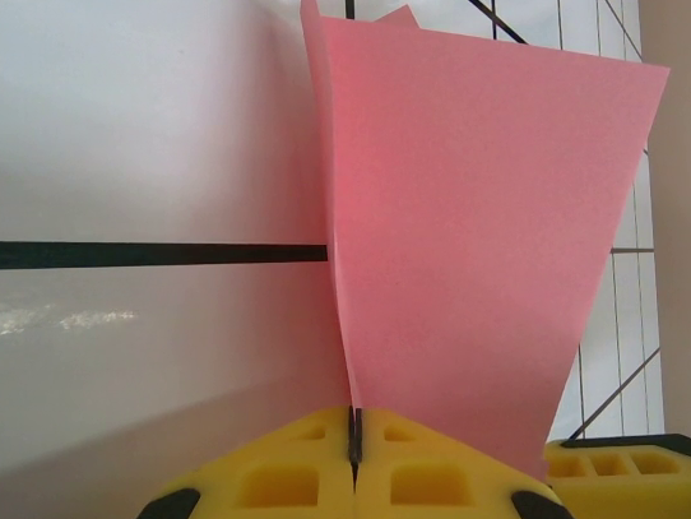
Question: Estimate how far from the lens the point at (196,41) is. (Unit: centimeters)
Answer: Around 9.7 cm

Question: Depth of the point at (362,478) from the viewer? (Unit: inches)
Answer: Around 2.6 in

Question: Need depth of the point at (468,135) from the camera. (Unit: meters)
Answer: Around 0.108 m

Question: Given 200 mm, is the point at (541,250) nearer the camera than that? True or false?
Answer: True

